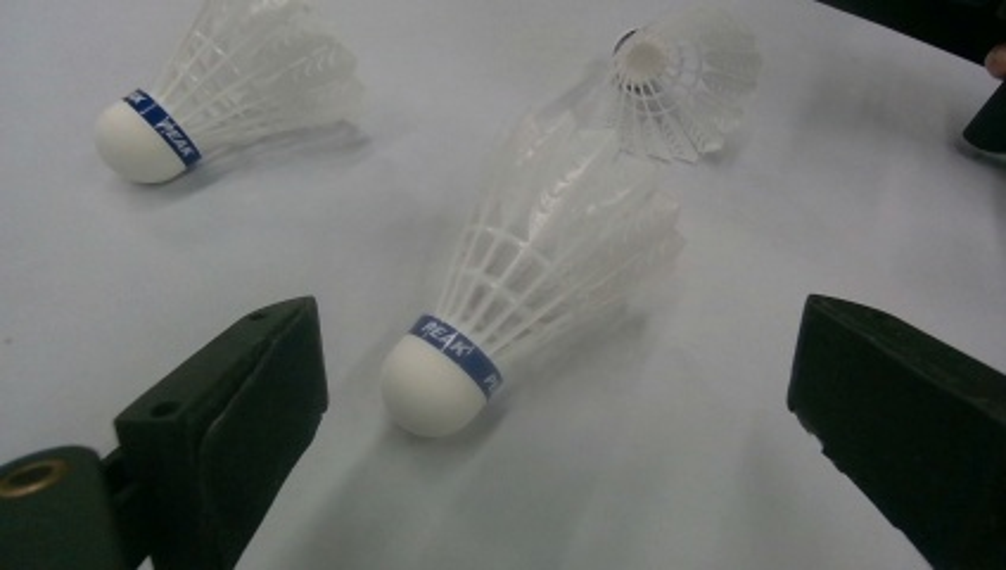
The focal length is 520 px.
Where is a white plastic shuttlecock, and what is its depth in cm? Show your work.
Location: (257, 81)
Opposite edges: (98, 121), (336, 39)
Size in pixels = √((336 - 98)² + (121 - 39)²) = 252 px
True size ≈ 7.6 cm
Distance = focal length · true size / size in pixels = 520 · 7.6 / 252 = 15.7 cm
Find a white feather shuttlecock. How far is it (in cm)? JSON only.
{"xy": [679, 81], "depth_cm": 23.4}
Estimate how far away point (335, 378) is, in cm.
13.8
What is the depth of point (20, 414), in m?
0.119
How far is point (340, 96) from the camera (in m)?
0.185
